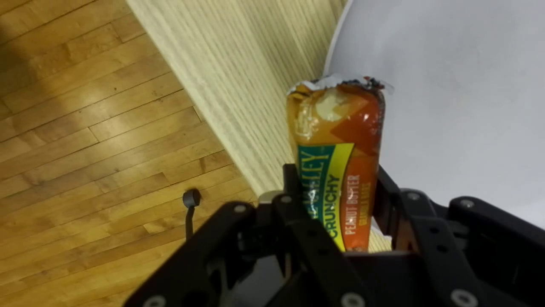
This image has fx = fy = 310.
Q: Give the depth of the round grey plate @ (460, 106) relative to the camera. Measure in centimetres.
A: 20 cm
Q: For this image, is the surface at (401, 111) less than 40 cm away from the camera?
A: Yes
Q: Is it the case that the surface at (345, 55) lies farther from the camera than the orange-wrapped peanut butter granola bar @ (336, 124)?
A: Yes
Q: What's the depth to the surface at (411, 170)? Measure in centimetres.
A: 22 cm
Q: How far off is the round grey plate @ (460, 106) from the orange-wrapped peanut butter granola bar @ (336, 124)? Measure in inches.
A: 5 in
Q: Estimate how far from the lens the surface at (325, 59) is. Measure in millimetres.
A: 187 mm
